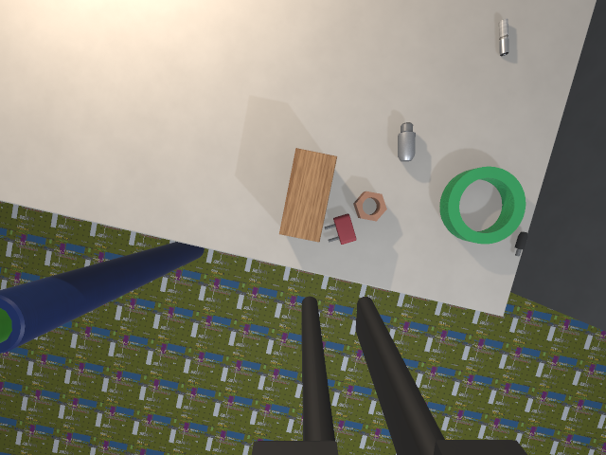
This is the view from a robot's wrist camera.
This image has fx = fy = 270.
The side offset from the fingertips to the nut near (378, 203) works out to 3.7 in to the right.
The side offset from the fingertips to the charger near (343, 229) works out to 1.7 in to the right.
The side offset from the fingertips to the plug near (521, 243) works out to 11.8 in to the right.
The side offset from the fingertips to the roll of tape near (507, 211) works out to 10.9 in to the right.
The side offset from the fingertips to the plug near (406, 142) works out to 5.0 in to the right.
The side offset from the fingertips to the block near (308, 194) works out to 0.3 in to the left.
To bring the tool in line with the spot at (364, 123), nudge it right.
